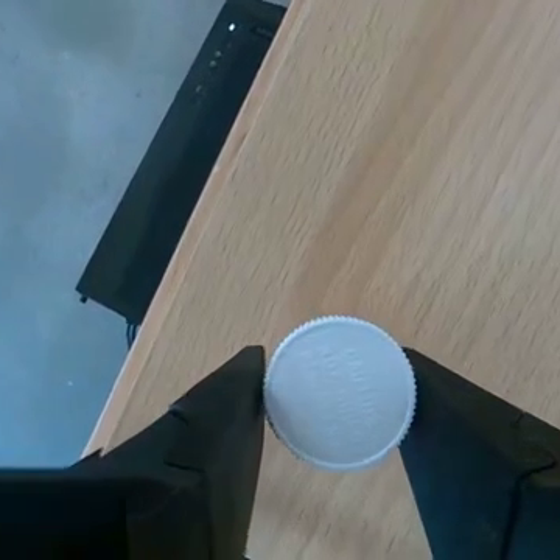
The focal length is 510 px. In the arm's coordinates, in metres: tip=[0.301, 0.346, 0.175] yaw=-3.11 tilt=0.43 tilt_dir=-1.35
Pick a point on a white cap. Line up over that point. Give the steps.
White cap: at (341, 380)
Going straight down, the gripper lands at: (337, 372)
Gap right in the image: about 0.000 m
Gap up in the image: about 0.002 m
Image right, in the arm's axes = (cos(yaw), sin(yaw)) = (cos(-3.11), sin(-3.11)) = (-1.000, -0.032)
Image up, in the arm's axes = (-sin(yaw), cos(yaw)) = (0.032, -1.000)
Move = gap right * image right + gap up * image up = 0.000 * (-1.000, -0.032) + 0.002 * (0.032, -1.000) = (0.000, -0.002) m
Goal = tip + move = (0.301, 0.346) + (0.000, -0.002) = (0.301, 0.344) m
Distance to move = sqrt(0.000^2 + (-0.002)^2) = 0.002 m
Lined up already (within 0.02 m)? 0.002 < 0.02, so yes
